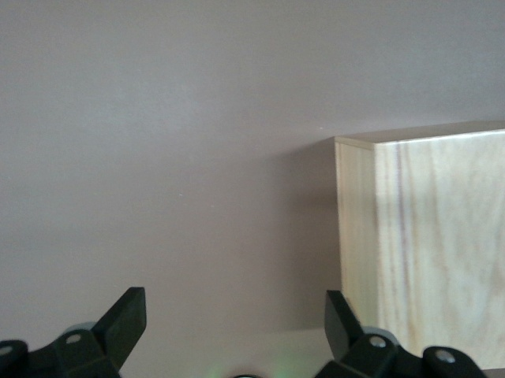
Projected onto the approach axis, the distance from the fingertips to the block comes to 8.8 inches.
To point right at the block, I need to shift 8.6 inches right and 1.8 inches up.
